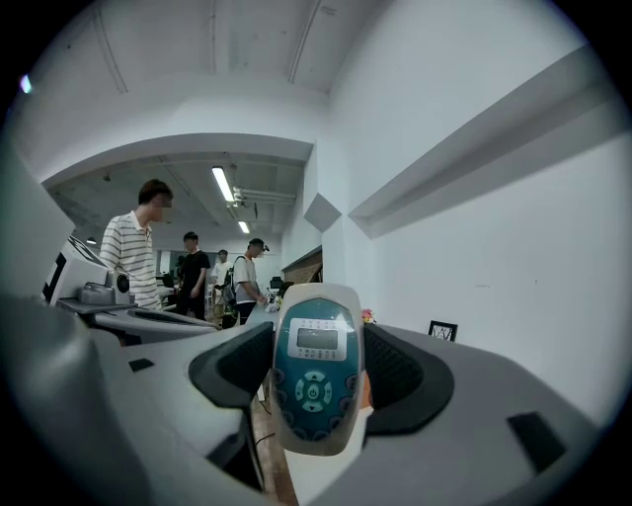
Prompt: With the remote control at (317, 366) as zero, what's the depth of the point at (219, 185)?
Response: 238.7 cm.

Prompt: Could you estimate how far the point at (445, 256) is from the camera?
Response: 46.5 cm.

Prompt: Distance, the remote control at (317, 366) to the point at (333, 367)?
Response: 0.9 cm.

Prompt: What distance is the point at (268, 239) from the camera at?
Response: 542.1 cm.

Prompt: From where this photo was taken, how far away is the point at (239, 172)?
Response: 261.6 cm.

Prompt: Please determine how far apart the point at (219, 185) and the point at (418, 163) are.
Response: 322.2 cm.

Prompt: Between the point at (268, 239) and the point at (445, 256), what's the distance?
Response: 552.5 cm.

Prompt: Find the depth of the point at (418, 163).
Response: 42.3 cm.

